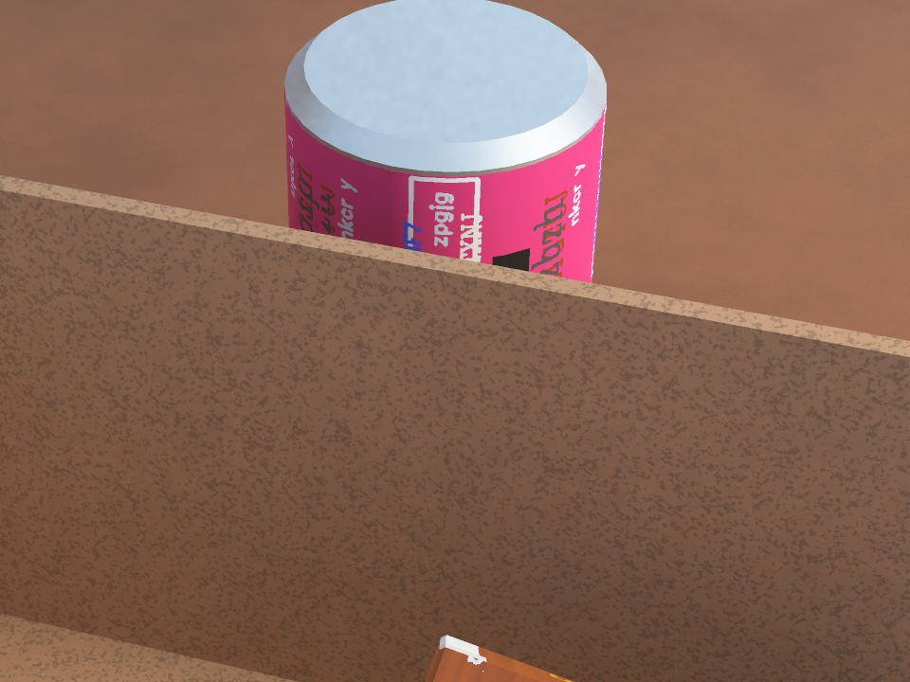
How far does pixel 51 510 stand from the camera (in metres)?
0.428

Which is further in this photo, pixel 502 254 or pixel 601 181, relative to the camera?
pixel 601 181

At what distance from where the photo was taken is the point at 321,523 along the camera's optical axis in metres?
0.408

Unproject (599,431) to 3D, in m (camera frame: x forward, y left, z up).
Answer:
(0.374, -0.027, -0.017)

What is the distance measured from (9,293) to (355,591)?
9.3cm

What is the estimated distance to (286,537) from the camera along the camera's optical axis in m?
0.413

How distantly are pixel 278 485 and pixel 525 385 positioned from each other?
62 millimetres

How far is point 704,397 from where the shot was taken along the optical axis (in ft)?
1.188

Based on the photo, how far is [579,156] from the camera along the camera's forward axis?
40.4 centimetres

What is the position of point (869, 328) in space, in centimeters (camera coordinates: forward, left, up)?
(54.8, -11.2, 0.3)

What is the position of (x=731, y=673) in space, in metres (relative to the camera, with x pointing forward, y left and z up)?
(0.402, -0.055, -0.066)

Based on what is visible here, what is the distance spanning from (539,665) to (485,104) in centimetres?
11.5

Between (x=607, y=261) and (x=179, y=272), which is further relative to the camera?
(x=607, y=261)

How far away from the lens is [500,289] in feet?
1.181

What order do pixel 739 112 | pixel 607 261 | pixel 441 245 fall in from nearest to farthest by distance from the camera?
pixel 441 245 → pixel 607 261 → pixel 739 112

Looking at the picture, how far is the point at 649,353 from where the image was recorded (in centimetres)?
36.0

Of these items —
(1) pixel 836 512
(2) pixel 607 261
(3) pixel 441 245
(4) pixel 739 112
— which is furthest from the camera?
(4) pixel 739 112

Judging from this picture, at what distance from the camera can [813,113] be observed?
24.94 inches

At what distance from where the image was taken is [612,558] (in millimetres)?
392

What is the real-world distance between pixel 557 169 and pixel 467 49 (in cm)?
3.7

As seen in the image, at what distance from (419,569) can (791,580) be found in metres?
0.075

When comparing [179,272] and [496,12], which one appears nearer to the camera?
[179,272]

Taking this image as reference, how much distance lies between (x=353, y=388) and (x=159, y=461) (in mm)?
51
